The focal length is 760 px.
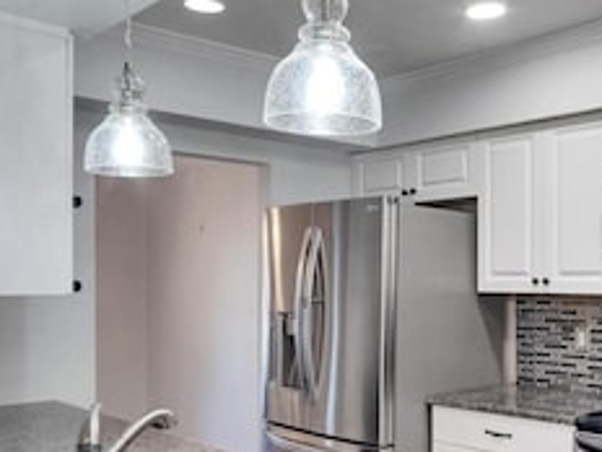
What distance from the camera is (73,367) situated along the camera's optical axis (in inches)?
126

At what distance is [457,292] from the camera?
3.36m

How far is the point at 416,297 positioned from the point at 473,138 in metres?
0.81

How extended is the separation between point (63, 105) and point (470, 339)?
1.98 m

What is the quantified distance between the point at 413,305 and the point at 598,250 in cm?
79

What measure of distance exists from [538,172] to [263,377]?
159 cm

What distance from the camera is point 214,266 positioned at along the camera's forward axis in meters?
4.63

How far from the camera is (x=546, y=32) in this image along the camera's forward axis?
3022mm

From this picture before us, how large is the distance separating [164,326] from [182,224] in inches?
26.0

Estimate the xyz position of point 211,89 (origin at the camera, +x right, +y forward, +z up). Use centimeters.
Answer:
(-36, 341, 58)

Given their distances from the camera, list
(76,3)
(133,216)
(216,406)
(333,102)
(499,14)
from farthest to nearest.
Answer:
(133,216)
(216,406)
(499,14)
(76,3)
(333,102)

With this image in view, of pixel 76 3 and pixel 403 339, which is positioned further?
pixel 403 339

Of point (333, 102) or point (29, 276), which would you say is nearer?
point (333, 102)

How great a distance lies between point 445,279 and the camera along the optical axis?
331 cm

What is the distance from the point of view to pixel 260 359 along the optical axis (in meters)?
3.69

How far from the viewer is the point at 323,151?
4068 millimetres

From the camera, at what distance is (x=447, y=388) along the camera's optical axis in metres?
3.24

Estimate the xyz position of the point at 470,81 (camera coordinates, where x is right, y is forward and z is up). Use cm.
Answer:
(78, 341, 65)

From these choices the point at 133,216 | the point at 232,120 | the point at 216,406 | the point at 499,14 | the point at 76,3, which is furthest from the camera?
the point at 133,216

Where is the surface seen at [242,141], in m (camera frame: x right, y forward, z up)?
(-0.25, 3.80, 0.40)

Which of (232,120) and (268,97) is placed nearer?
(268,97)

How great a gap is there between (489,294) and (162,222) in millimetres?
2528

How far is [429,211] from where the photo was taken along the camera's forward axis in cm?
327
